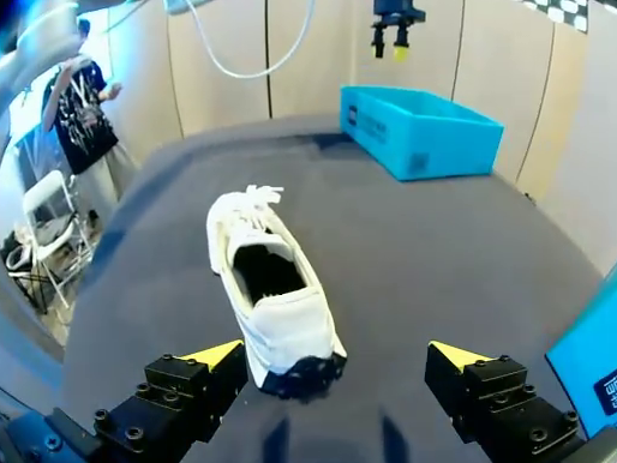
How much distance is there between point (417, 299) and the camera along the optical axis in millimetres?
272

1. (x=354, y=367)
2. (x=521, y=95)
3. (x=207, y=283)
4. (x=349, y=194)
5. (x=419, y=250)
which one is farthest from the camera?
(x=521, y=95)

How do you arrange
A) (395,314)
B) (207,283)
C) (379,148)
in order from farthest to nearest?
1. (379,148)
2. (207,283)
3. (395,314)

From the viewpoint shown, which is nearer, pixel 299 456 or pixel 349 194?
pixel 299 456

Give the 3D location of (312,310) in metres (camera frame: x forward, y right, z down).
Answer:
(0.146, 0.002, 0.047)

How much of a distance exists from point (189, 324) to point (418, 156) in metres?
0.48

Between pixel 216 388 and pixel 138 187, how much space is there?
2.139ft

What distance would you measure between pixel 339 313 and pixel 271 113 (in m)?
1.63

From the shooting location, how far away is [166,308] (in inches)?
10.94

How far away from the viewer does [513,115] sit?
1466 mm

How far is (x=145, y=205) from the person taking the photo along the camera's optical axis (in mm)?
477

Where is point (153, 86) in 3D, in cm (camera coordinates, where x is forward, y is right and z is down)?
(137.7, -116.9, -108.0)

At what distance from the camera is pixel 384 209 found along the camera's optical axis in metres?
0.41

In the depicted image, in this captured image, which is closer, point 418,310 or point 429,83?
point 418,310

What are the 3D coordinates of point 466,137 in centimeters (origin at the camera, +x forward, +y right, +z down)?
(44.1, 33.1, -21.3)

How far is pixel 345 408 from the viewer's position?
0.609ft

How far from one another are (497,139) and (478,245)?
1.118ft

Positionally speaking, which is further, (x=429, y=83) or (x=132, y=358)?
(x=429, y=83)

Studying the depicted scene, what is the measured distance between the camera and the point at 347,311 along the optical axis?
0.27 meters

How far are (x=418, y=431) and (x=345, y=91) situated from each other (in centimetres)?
75.5

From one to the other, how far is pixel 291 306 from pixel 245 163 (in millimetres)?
501

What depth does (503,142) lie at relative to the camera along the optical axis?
165.2cm

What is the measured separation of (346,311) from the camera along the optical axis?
269 mm
